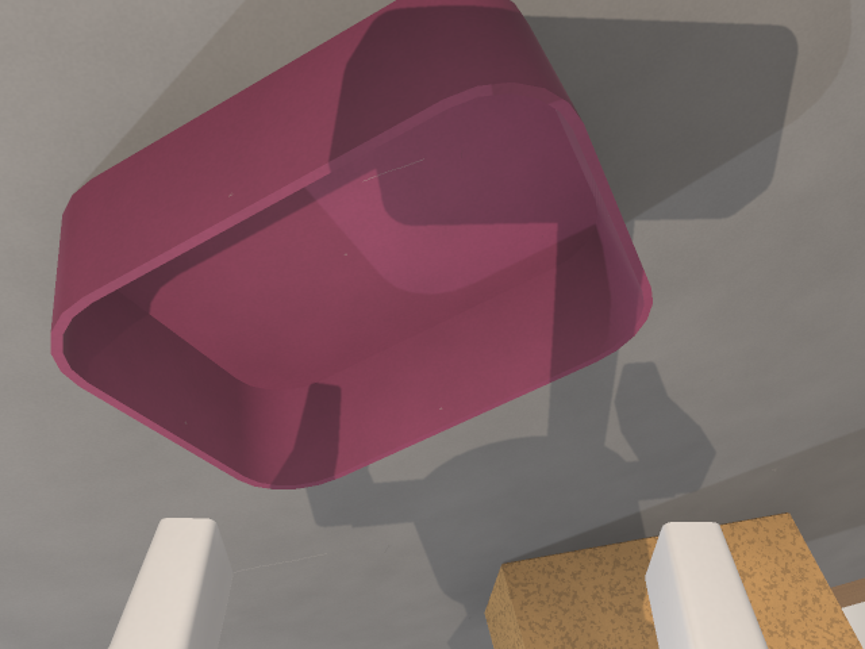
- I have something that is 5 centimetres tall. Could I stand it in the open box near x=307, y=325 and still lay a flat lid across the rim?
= No.
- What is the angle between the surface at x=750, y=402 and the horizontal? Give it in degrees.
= 0
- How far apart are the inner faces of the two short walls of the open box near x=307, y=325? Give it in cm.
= 10
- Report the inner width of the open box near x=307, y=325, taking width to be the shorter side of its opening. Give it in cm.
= 8
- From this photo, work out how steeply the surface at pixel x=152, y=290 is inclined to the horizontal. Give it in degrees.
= 0
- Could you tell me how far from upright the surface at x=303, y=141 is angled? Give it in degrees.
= 0
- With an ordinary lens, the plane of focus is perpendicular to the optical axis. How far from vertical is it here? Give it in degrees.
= 38
